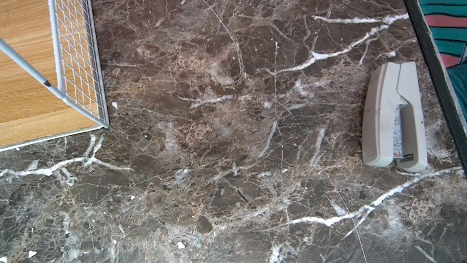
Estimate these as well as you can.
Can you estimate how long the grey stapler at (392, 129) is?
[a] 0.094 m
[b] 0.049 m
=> [a]
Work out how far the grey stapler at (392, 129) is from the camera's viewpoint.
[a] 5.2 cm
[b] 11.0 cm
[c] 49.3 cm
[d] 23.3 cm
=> [d]
